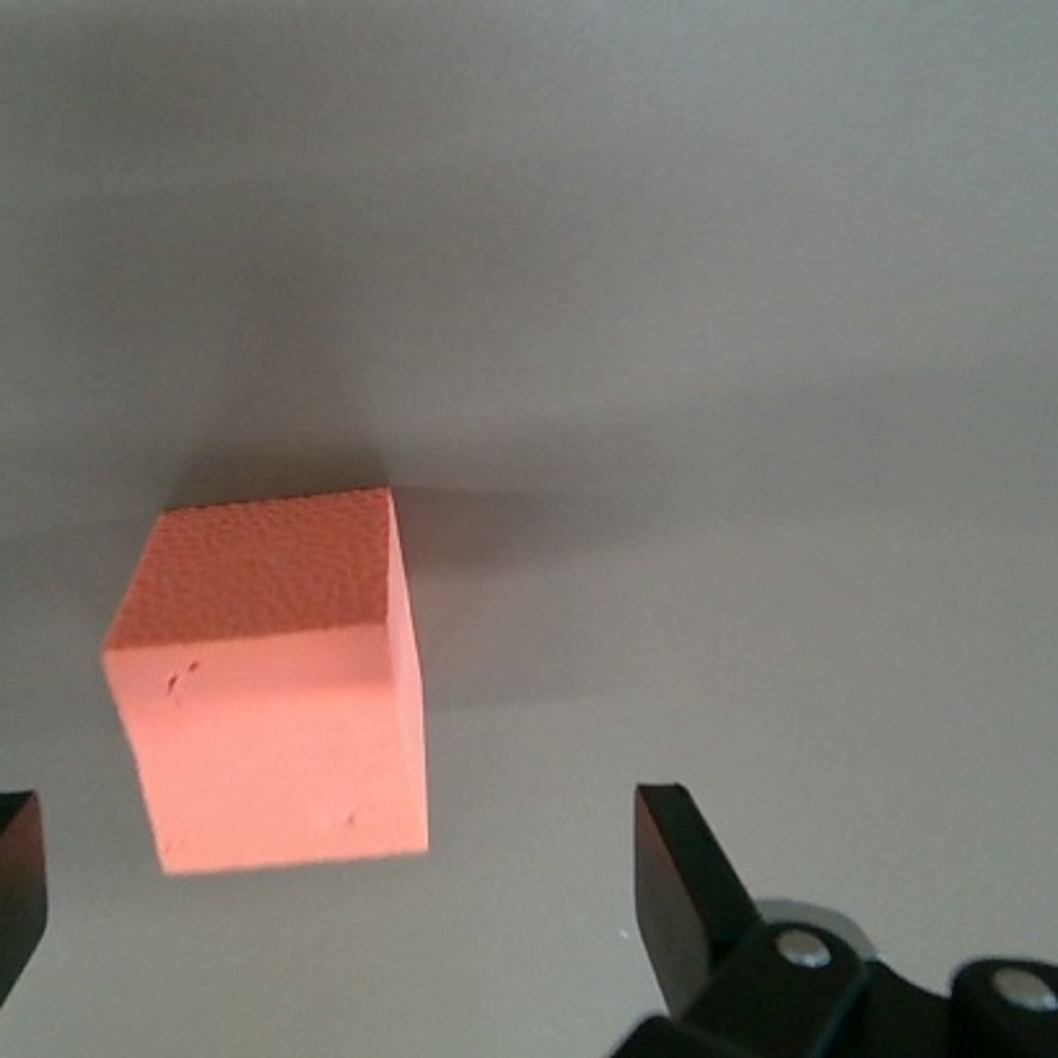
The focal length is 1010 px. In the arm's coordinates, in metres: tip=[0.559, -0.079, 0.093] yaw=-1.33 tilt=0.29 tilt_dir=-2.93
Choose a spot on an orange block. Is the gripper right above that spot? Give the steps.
Orange block: pixel (263, 675)
Where the gripper would land: (352, 643)
Offset right in the picture ≈ -0.018 m
Offset up in the picture ≈ -0.007 m
Picture right, in the arm's axes = (cos(yaw), sin(yaw)) = (cos(-1.33), sin(-1.33)) = (0.238, -0.971)
Picture up, in the arm's axes = (-sin(yaw), cos(yaw)) = (0.971, 0.238)
Move = offset right × picture right + offset up × picture up = -0.018 × (0.238, -0.971) + (-0.007) × (0.971, 0.238) = (-0.011, 0.016) m
Target = tip + move = (0.559, -0.079) + (-0.011, 0.016) = (0.548, -0.063) m
Length of the move = √((-0.011)² + 0.016²) = 0.019 m
Lined up (within 0.02 m)? 0.019 < 0.02, so yes
